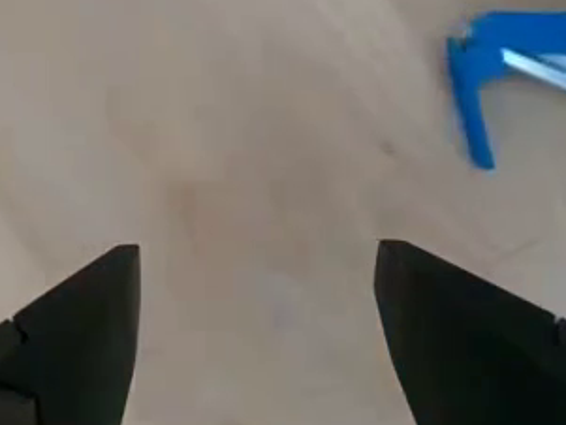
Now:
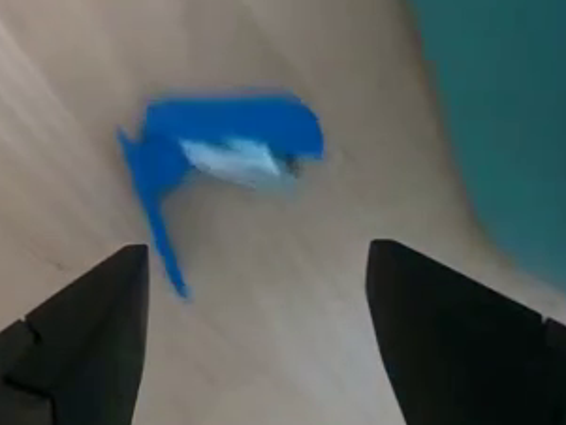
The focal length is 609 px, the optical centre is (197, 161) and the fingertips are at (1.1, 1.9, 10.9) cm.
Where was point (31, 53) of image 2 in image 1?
out of view
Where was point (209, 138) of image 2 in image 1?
[524, 49]
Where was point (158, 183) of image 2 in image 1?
[475, 79]
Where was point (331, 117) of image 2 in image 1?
out of view
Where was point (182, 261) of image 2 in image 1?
[491, 139]
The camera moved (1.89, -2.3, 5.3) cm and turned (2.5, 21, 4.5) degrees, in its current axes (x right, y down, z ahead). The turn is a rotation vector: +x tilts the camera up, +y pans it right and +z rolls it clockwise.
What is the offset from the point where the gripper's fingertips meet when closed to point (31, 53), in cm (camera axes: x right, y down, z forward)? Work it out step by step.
Match in image 1: out of view, so can't triangulate
Estimated depth ≈ 13.6 cm
Right of the camera = (x − centre x) × depth / focal length = (31 − 197) × 13.6 / 609 = -3.7 cm
Down from the camera = (y − centre y) × depth / focal length = (53 − 161) × 13.6 / 609 = -2.4 cm
Offset = (right, down, depth) − fingertips = (-3.7, -2.4, 13.6) − (1.1, 1.9, 10.9) = (-4.8, -4.3, 2.7) cm
Is that point where the fingertips would close? no
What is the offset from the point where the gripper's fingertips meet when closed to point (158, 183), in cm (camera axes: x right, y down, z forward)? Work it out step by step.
Match in image 1: (475, 79)
Lens distortion: small
Corrected for the turn = (475, 79) rotated by (-2.5, -21, -4.5) degrees = (229, 101)
Disparity in y = 101 − 183 = -82 px
Pixels from centre = 101 − 161 = -60 px
Depth = (focal length × move down − pixels from centre × move ahead) / disparity = (609 × (-2.3) − (-60) × 5.3) / (-82) = (-1400.7 − (-318)) / (-82) = -1082.7 / (-82) = 13.2 cm
Right of the camera = (x − centre x) × depth / focal length = (158 − 197) × 13.2 / 609 = -0.8 cm
Down from the camera = (y − centre y) × depth / focal length = (183 − 161) × 13.2 / 609 = 0.5 cm
Offset = (right, down, depth) − fingertips = (-0.8, 0.5, 13.2) − (1.1, 1.9, 10.9) = (-1.9, -1.4, 2.3) cm
Is that point where the fingertips would close? no
